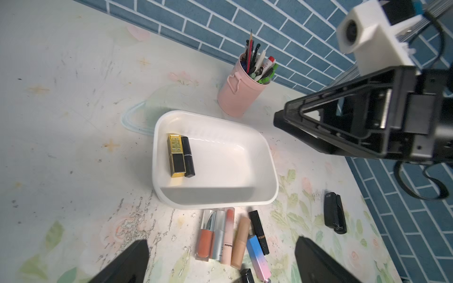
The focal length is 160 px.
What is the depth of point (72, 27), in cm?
33.0
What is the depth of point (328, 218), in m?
0.44
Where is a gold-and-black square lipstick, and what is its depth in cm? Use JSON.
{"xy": [175, 143], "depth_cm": 30.4}
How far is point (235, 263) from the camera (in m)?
0.28
